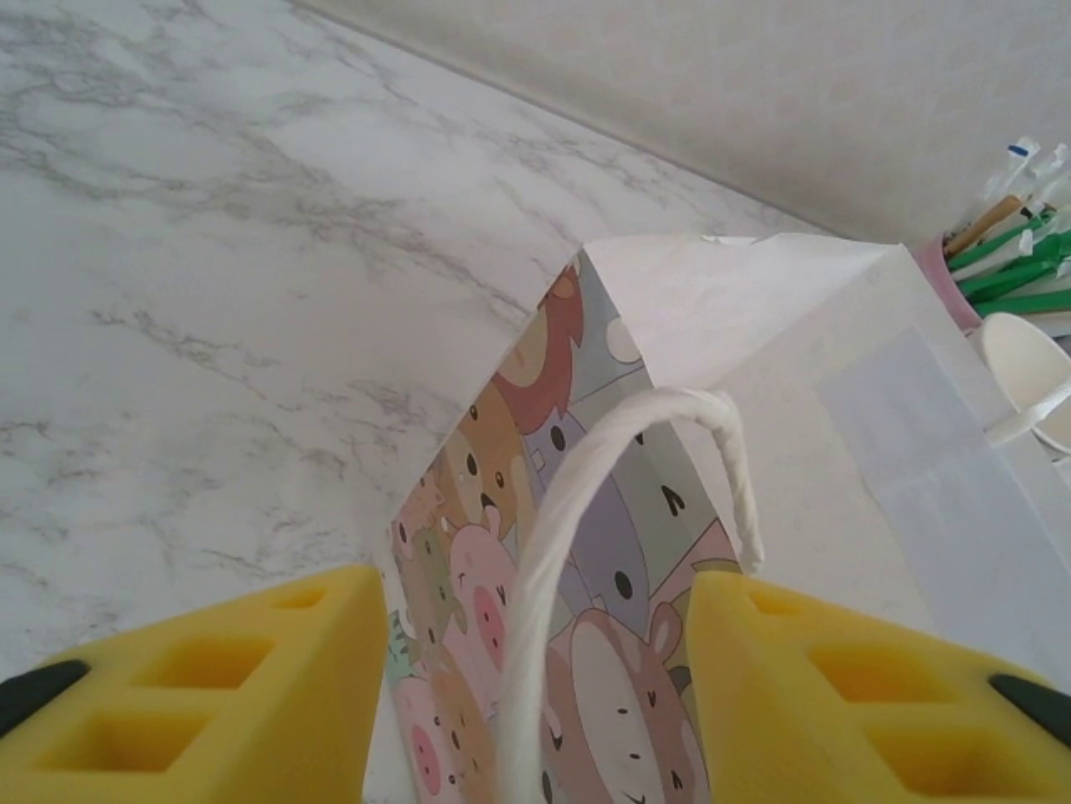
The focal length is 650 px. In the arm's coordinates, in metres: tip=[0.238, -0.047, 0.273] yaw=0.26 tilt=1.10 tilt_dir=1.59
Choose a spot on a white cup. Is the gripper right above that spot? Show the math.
White cup: at (1028, 364)
Where the gripper would land: (302, 725)
Error right in the image ≈ 0.331 m
Error up in the image ≈ 0.181 m
Image right, in the arm's axes = (cos(yaw), sin(yaw)) = (cos(0.26), sin(0.26)) = (0.966, 0.257)
Image up, in the arm's axes = (-sin(yaw), cos(yaw)) = (-0.257, 0.966)
Move = error right * image right + error up * image up = 0.331 * (0.966, 0.257) + 0.181 * (-0.257, 0.966) = (0.273, 0.260) m
New position = tip + move = (0.238, -0.047) + (0.273, 0.260) = (0.511, 0.213) m
Distance to move = sqrt(0.273^2 + 0.260^2) = 0.377 m
Lined up (within 0.02 m)? 0.377 >= 0.02, so no
